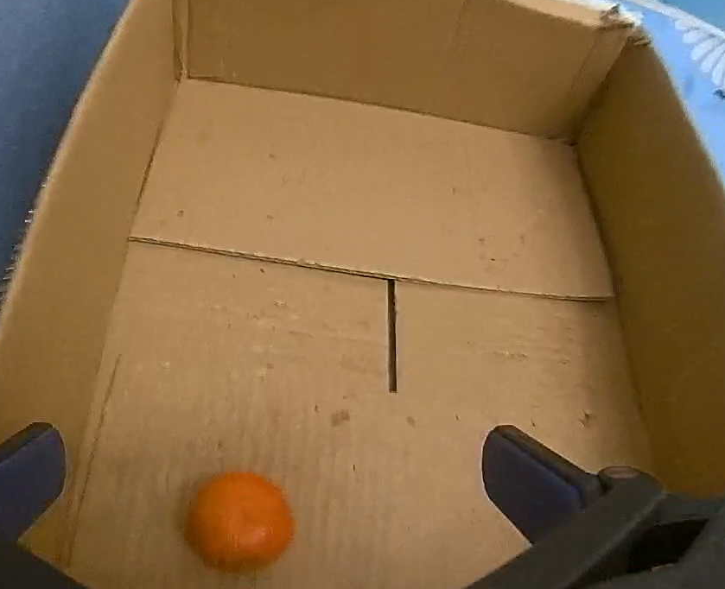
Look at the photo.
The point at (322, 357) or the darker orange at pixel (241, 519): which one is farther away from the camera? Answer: The point at (322, 357)
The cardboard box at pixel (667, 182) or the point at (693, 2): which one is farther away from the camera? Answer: The point at (693, 2)
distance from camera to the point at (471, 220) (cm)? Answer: 36.0cm
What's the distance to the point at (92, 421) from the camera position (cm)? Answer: 25.2cm
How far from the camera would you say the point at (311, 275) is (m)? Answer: 0.320m
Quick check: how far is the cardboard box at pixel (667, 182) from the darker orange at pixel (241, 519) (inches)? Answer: 10.4in
